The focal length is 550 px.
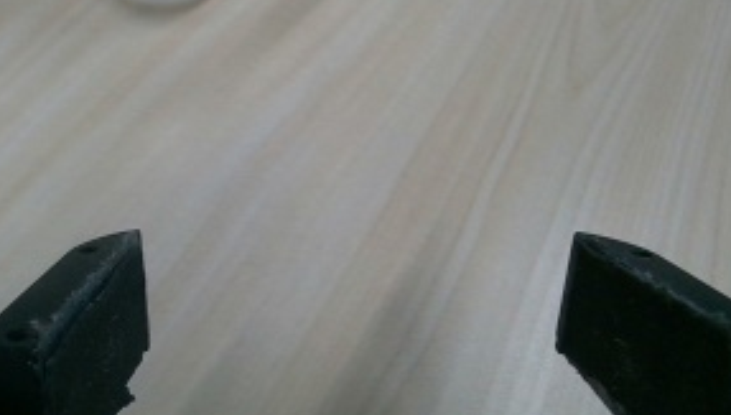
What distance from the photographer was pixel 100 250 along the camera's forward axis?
82 millimetres

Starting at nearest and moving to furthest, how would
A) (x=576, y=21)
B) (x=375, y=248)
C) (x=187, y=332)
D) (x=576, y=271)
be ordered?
(x=576, y=271), (x=187, y=332), (x=375, y=248), (x=576, y=21)

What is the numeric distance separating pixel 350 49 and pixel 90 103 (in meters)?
0.085

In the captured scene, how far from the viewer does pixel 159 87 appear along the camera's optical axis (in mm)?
164

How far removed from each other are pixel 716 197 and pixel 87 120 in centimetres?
19.8

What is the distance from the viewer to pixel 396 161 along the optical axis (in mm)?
170

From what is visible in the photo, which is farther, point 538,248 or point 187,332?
point 538,248

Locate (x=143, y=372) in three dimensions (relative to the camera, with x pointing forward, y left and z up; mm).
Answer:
(124, 52, -39)

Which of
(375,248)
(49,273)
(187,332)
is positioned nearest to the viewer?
(49,273)

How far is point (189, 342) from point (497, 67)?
0.456ft

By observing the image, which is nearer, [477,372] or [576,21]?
[477,372]

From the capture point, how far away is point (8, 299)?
124mm

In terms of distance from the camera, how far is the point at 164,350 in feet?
0.418

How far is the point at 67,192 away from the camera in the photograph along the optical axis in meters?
0.141

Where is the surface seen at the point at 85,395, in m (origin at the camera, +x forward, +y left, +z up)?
(0.069, 0.037, -0.025)

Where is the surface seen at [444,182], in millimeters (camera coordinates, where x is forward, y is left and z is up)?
(171, -23, 8)

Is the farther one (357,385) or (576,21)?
(576,21)

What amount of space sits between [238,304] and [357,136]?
0.214 ft

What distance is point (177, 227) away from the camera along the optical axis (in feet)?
0.471

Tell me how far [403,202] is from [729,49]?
6.24 inches

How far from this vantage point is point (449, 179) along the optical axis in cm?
17.2

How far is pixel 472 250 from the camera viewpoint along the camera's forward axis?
0.161 metres

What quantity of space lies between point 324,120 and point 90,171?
7.0cm
